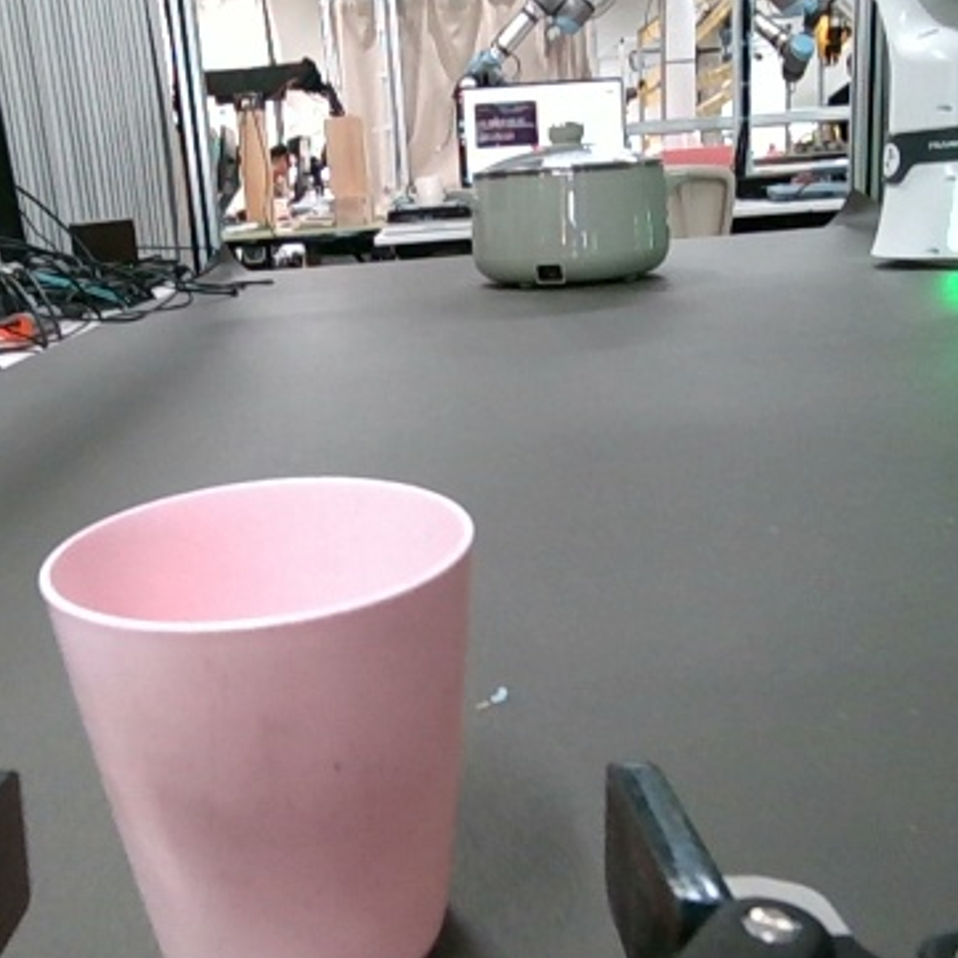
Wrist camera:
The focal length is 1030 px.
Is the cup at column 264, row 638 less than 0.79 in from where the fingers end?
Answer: no
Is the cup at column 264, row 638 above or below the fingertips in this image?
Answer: above
